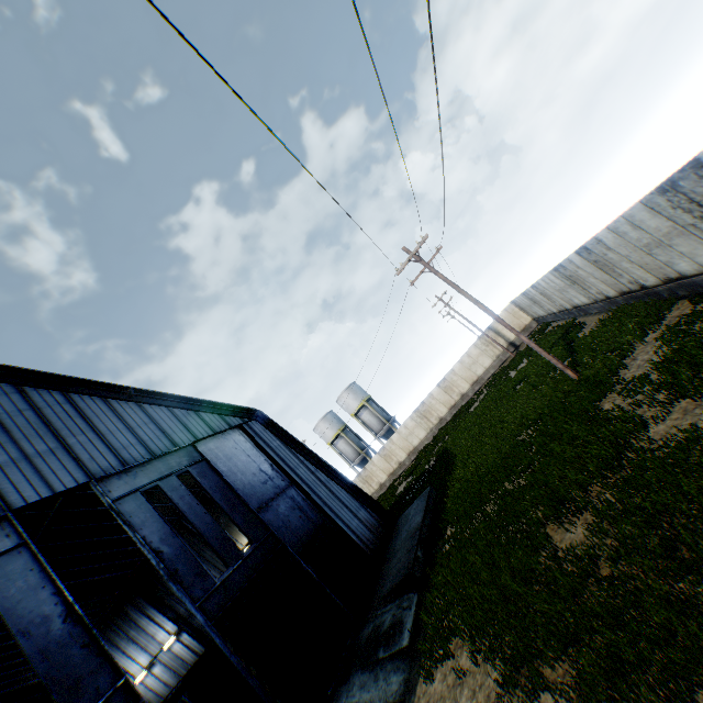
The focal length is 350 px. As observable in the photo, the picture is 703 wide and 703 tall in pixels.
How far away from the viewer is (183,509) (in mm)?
13414

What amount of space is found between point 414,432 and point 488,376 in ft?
34.4

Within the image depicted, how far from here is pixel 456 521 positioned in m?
15.1

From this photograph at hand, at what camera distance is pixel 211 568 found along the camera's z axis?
24.7 meters

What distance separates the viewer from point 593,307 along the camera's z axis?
20047 mm

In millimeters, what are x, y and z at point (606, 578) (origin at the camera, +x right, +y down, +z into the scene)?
(4660, 4139, 6414)

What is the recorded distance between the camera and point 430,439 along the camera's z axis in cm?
4056

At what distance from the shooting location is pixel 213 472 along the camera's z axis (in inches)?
623

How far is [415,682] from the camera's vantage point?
9.38 metres

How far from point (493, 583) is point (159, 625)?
2866 cm

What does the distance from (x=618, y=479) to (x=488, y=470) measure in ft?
25.3

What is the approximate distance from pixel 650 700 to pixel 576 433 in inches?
304

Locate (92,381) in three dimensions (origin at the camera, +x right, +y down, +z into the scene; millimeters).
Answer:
(-11338, 1324, 15406)

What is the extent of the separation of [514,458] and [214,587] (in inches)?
477

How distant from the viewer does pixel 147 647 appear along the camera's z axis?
88.1 feet

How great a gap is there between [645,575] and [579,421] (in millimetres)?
6502

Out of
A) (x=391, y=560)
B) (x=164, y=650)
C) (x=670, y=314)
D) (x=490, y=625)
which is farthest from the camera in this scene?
(x=164, y=650)

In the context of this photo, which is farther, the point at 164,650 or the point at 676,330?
the point at 164,650

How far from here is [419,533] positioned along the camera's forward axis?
53.4 feet

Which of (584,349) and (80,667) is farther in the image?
(584,349)

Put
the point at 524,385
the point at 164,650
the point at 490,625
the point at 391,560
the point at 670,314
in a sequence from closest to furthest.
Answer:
the point at 490,625 < the point at 670,314 < the point at 391,560 < the point at 524,385 < the point at 164,650

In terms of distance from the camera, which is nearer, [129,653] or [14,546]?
[14,546]

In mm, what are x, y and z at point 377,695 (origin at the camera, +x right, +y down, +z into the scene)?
(726, 9682, 9883)
